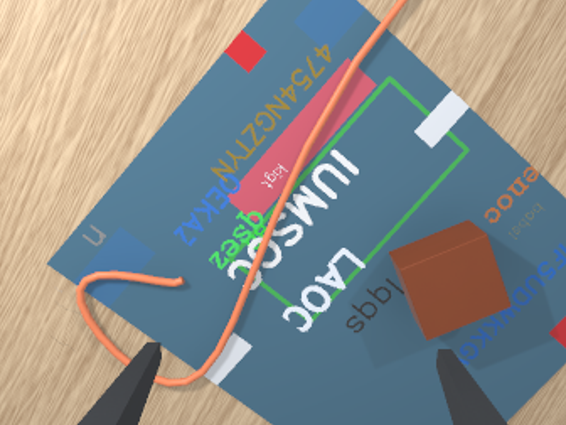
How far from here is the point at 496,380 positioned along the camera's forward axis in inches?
15.62

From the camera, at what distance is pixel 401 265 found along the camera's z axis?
0.34m

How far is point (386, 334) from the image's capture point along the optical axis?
0.38m

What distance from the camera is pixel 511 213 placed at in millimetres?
357

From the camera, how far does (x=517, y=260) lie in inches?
14.49

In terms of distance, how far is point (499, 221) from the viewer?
14.13 inches

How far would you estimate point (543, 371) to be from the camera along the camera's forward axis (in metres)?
0.40

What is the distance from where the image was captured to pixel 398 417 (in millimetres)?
404
